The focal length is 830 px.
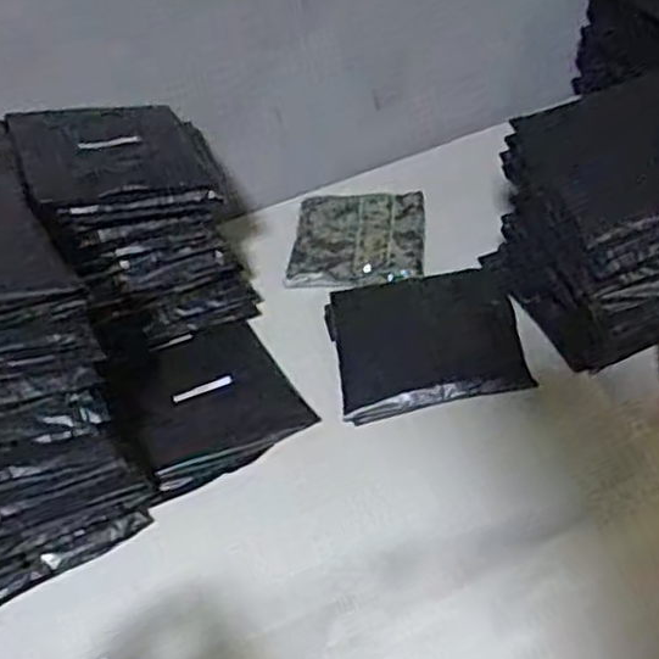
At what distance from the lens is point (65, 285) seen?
0.512 meters

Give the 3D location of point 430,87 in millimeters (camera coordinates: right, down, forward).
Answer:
(104, -244, 858)

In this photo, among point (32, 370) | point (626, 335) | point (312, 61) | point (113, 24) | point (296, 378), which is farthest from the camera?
point (312, 61)

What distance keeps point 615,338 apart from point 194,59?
437mm

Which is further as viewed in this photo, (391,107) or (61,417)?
(391,107)

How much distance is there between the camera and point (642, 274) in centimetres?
56.5

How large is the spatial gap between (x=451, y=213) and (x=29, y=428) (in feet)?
1.423

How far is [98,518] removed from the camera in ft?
1.762

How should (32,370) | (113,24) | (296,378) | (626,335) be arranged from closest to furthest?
(32,370) → (626,335) → (296,378) → (113,24)

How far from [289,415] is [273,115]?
32.4 centimetres

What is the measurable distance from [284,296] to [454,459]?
22.1cm

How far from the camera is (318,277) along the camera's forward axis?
719mm

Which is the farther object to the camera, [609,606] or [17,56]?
[17,56]

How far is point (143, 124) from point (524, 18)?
0.418 m

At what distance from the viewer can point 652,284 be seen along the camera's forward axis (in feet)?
1.883

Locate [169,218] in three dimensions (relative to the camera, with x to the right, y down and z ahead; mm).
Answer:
(-119, -82, 642)

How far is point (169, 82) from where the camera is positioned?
750mm

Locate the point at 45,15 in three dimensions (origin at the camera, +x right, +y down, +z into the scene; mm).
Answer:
(-220, -243, 685)

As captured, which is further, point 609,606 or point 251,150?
point 251,150

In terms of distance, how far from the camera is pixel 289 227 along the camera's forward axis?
786 mm

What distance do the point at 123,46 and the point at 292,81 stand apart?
0.157m

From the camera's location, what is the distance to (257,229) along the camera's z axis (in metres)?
0.800

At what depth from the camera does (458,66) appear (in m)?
0.863
